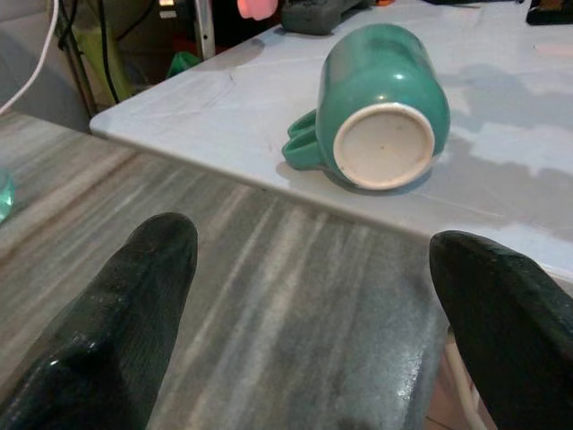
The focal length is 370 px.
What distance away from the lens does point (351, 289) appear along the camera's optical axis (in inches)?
6.97

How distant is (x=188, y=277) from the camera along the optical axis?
9.4 cm

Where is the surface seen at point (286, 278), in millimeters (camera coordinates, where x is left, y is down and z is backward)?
(2, 33, -184)

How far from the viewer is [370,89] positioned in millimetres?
193

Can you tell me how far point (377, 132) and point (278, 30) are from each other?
1.331 feet

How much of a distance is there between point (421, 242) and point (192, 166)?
17.8 centimetres

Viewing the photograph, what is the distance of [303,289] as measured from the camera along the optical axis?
6.99 inches

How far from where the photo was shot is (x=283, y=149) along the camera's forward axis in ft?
0.855

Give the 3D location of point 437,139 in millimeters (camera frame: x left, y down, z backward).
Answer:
(-81, -40, -200)

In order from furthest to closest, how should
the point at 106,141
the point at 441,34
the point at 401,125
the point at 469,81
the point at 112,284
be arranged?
1. the point at 441,34
2. the point at 469,81
3. the point at 106,141
4. the point at 401,125
5. the point at 112,284

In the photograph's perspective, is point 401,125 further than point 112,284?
Yes

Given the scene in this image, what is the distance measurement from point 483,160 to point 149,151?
25.9cm

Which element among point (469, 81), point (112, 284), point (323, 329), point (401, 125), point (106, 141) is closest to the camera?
point (112, 284)

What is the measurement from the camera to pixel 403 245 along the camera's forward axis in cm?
19.9

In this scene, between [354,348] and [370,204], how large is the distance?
10.0 centimetres

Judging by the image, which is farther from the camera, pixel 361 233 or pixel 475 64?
pixel 475 64

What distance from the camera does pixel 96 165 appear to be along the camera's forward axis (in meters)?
0.270

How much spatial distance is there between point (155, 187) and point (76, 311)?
0.199 meters

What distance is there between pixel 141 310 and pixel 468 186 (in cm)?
22.7

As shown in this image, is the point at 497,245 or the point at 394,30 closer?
the point at 497,245

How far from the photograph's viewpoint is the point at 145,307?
0.066 metres

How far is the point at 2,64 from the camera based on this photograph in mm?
581

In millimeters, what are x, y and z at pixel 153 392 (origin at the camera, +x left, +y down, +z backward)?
(27, 37, -73)
